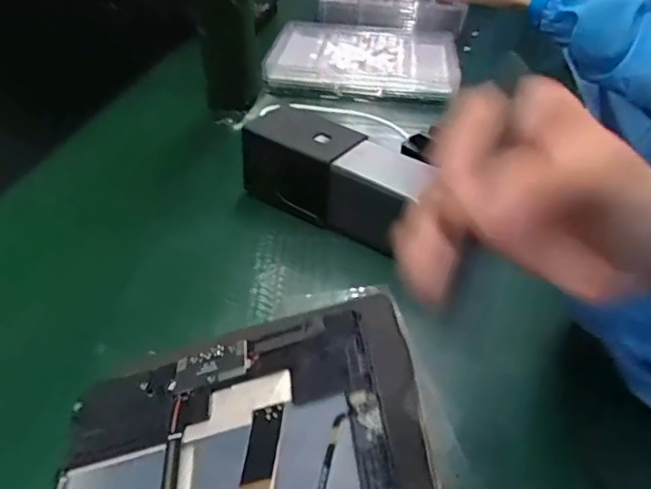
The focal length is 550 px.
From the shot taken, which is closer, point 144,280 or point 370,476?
point 370,476

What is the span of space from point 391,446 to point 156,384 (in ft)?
0.404

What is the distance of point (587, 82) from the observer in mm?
663

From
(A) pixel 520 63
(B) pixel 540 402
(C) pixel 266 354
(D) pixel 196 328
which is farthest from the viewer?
(A) pixel 520 63

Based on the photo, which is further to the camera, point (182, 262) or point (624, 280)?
point (182, 262)

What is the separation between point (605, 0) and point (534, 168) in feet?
1.823

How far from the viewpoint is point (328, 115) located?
507 millimetres

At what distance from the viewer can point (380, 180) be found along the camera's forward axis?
0.369m

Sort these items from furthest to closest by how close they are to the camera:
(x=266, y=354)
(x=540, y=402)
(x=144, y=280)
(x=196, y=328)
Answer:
1. (x=144, y=280)
2. (x=196, y=328)
3. (x=540, y=402)
4. (x=266, y=354)

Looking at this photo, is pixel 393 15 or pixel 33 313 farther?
pixel 393 15

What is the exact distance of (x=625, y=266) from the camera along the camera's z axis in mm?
201

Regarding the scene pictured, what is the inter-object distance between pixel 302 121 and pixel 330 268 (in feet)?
0.401

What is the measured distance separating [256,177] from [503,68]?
0.455m

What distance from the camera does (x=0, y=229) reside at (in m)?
0.394

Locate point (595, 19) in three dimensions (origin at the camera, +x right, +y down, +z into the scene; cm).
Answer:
(30.1, -25.1, 61.8)

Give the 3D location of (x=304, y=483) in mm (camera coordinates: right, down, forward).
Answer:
(-8, 91, 208)

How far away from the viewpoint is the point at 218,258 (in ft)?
1.271

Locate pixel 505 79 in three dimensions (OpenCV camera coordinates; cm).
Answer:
(24.4, -22.3, 74.8)

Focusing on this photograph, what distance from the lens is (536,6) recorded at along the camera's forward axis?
63.8 cm

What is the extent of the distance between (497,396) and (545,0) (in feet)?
1.695

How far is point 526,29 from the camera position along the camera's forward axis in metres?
0.670

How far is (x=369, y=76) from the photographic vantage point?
0.605 metres

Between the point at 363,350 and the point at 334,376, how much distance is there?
1.8 centimetres
